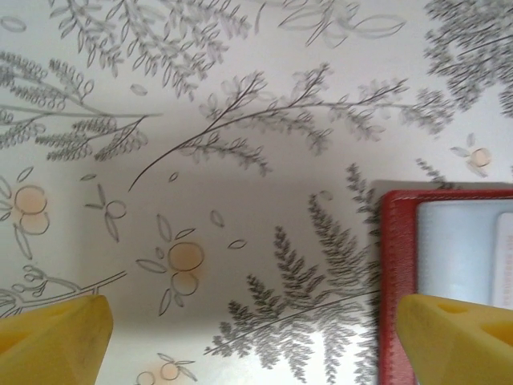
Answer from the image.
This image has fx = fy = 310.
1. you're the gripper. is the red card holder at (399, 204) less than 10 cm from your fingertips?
yep
